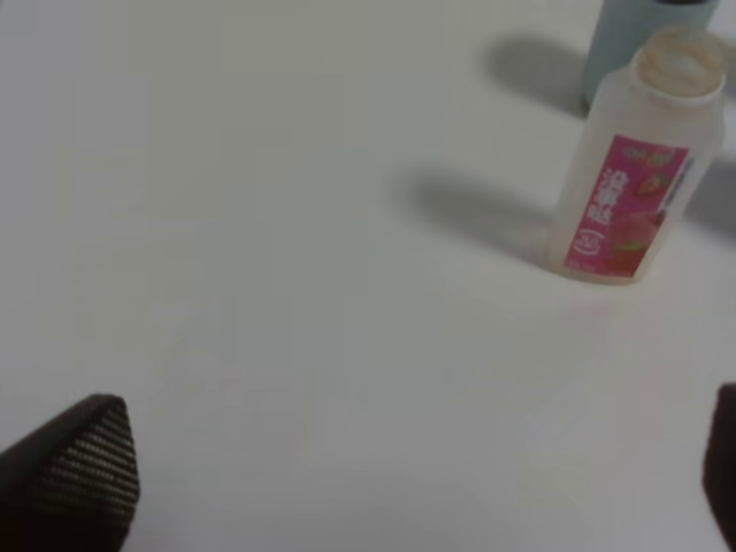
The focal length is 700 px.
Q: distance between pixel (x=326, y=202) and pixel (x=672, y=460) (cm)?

23.6 cm

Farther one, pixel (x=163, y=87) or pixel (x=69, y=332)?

Pixel (x=163, y=87)

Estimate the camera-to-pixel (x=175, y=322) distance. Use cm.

36.6 cm

